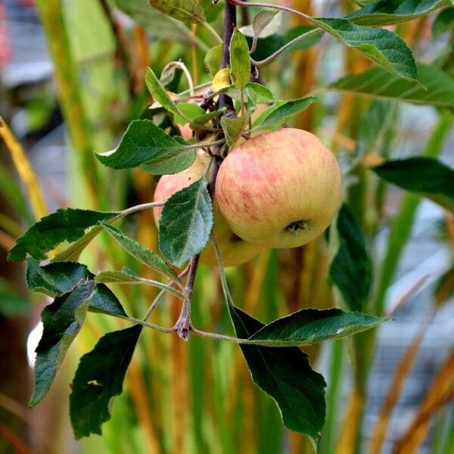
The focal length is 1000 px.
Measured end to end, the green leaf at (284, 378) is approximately 8.6 centimeters.
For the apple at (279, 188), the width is 6.6 centimeters.
